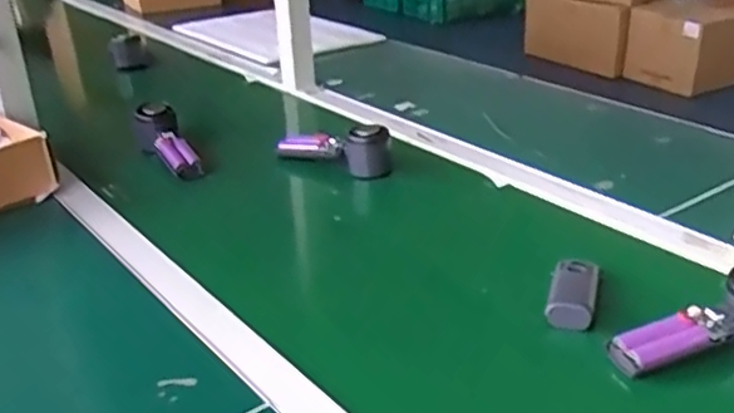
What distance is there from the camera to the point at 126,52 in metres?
1.429

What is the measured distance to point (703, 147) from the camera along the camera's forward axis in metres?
1.077

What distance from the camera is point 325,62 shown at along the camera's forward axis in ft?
4.582

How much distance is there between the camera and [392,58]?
4.356 ft

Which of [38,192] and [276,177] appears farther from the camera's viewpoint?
[276,177]

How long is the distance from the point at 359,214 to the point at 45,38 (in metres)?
1.968

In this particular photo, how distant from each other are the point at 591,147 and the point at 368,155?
0.332m

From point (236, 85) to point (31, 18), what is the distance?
1.669 metres

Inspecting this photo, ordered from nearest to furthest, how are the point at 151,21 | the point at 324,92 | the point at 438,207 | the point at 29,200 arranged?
the point at 29,200 < the point at 438,207 < the point at 324,92 < the point at 151,21

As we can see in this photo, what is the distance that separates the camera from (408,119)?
1205 mm

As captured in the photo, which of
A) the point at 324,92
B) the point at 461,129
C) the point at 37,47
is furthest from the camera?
the point at 37,47

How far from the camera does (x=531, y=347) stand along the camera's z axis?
1062 mm

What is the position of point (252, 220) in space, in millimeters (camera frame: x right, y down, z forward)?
(-160, 20, 1102)

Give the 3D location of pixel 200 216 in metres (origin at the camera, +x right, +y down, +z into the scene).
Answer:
(-0.220, 0.013, 1.037)

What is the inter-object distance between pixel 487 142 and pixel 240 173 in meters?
0.340

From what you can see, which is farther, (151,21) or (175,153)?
(151,21)

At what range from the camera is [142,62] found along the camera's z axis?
4.804 feet

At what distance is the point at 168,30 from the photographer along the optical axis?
1.671 m

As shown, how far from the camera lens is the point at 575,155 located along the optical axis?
1052mm

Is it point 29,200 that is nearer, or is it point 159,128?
point 29,200

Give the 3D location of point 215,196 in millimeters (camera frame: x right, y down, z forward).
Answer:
(-198, -13, 1028)

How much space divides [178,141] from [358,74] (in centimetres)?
42.0

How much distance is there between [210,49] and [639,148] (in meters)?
0.736
